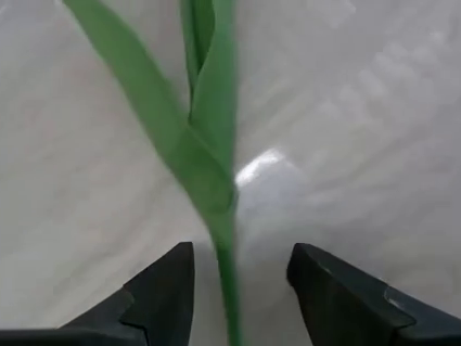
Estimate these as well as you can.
Query: Test item: indicate whether the long green leaf at (155, 98) is located left or right of the gripper.
Result: left
Query: You're looking through the wrist camera. How would you move to aim straight at the thin green stem at (229, 309), in centimeters?
Result: left: 0.5, down: 1.8
